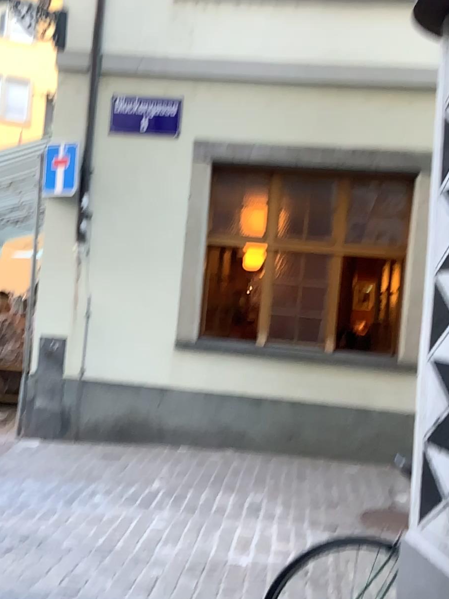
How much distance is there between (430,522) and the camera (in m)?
2.43

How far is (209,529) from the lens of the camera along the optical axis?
500 centimetres

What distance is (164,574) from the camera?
168 inches

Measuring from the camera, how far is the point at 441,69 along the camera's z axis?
2.60 m

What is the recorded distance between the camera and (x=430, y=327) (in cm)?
254

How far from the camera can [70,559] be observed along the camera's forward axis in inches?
172

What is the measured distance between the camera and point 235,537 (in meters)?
4.88

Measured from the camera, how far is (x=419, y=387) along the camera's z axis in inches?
101
